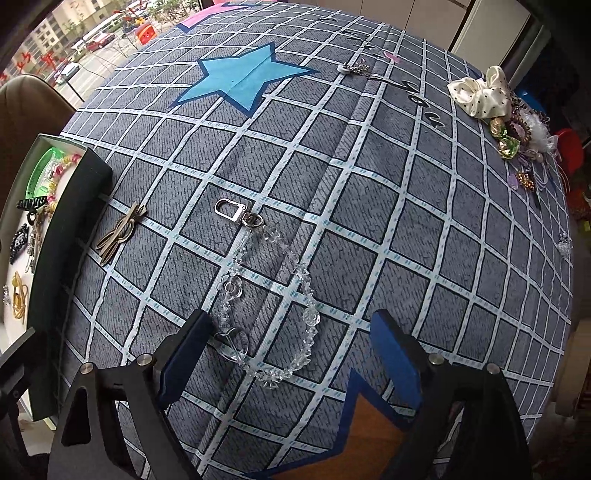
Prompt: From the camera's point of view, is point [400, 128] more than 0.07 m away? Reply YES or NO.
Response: YES

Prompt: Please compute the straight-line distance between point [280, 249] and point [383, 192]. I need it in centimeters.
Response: 7.3 cm

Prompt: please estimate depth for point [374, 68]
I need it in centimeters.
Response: 16.4 cm

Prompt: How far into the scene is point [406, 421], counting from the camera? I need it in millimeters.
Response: 101 mm

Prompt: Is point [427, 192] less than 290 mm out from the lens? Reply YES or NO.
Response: YES

